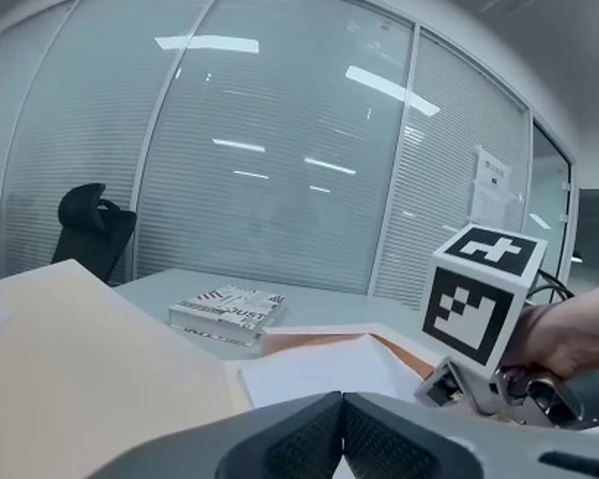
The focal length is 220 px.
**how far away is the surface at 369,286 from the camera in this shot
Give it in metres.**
0.966

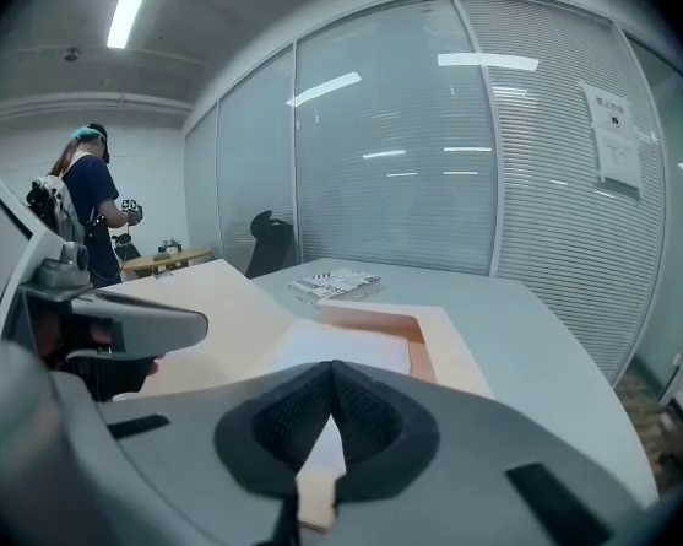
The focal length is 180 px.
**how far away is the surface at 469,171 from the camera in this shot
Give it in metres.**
0.642

